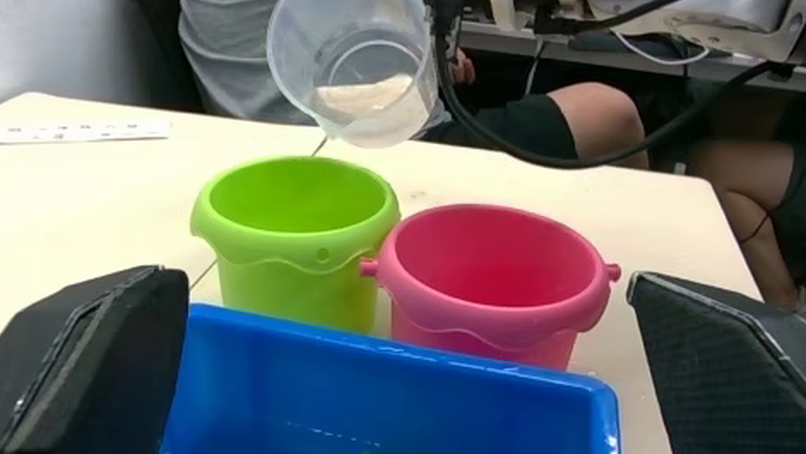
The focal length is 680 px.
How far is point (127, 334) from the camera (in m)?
0.072
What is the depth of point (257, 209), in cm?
41.5
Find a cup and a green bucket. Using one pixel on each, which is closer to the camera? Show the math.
Cup: at (355, 45), depth ~ 38.8 cm
Green bucket: at (296, 238), depth ~ 33.8 cm
Compare the depths: 33.8 < 38.8
Answer: green bucket
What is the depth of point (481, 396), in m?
0.275
